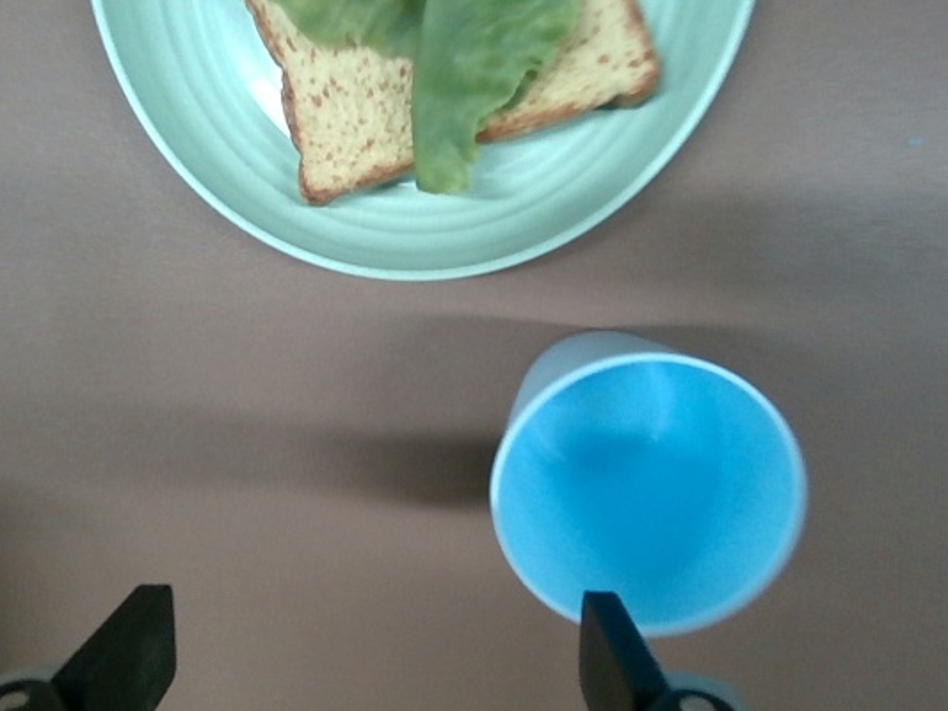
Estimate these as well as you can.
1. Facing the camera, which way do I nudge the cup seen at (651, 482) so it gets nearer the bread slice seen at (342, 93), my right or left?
right
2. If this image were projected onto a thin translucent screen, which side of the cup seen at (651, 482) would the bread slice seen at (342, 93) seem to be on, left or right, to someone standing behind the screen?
right
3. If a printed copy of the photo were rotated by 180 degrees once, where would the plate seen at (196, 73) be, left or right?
right
